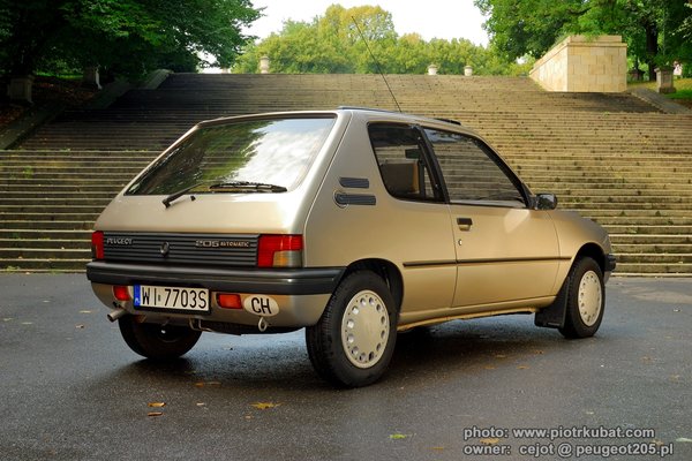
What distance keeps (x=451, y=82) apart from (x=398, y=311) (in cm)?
3600

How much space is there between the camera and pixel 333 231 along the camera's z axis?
525cm

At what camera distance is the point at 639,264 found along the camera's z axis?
48.0ft

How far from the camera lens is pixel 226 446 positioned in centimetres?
413

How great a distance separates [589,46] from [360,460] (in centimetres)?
3996

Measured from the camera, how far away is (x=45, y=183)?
18406 mm

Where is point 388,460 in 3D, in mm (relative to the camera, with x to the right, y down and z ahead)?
(181, 991, 3914)

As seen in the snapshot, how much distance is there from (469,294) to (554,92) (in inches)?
1265

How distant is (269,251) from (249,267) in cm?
16

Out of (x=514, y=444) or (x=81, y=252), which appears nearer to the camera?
(x=514, y=444)

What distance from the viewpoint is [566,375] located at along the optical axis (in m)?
5.96

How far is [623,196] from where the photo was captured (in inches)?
727

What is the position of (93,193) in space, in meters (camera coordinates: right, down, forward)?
(-4.91, -0.73, 17.72)

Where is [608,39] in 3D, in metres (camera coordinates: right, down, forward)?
(12.08, -8.78, 41.84)

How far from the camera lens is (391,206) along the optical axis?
18.7 feet

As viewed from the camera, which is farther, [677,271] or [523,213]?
[677,271]

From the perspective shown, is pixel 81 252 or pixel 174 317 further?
pixel 81 252

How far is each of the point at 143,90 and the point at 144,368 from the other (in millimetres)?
30514

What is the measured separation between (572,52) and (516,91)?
518 cm

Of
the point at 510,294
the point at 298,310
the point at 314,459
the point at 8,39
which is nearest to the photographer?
the point at 314,459

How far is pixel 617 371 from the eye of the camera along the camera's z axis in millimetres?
6105

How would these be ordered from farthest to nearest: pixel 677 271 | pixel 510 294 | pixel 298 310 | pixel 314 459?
pixel 677 271 > pixel 510 294 > pixel 298 310 > pixel 314 459

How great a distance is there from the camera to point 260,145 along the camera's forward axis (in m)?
5.74
